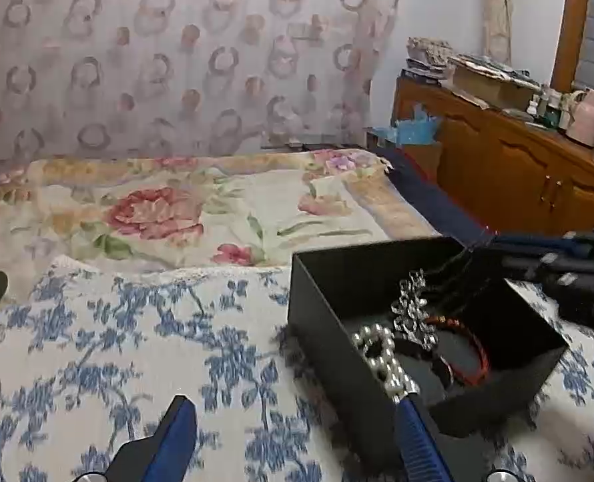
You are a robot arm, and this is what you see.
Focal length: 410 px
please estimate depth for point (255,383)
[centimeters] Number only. 23.2
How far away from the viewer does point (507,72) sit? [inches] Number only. 61.0
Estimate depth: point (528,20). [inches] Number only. 65.9
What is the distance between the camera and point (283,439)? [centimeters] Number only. 19.9
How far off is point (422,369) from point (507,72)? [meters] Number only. 1.772
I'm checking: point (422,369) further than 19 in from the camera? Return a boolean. false
